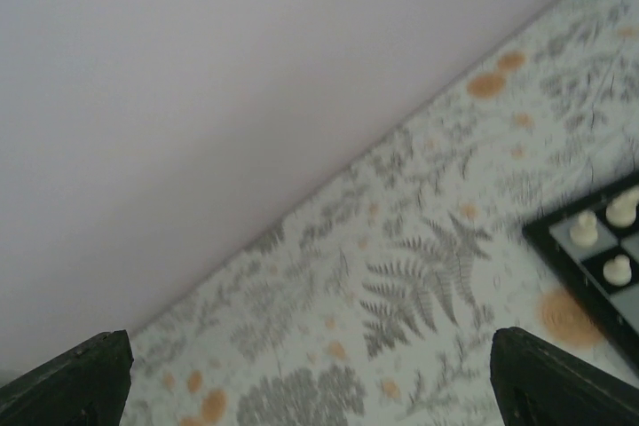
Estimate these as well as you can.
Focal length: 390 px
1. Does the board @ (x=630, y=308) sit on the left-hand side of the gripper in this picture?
No.
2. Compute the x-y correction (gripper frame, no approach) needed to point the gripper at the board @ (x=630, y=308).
225 mm right; 101 mm down.
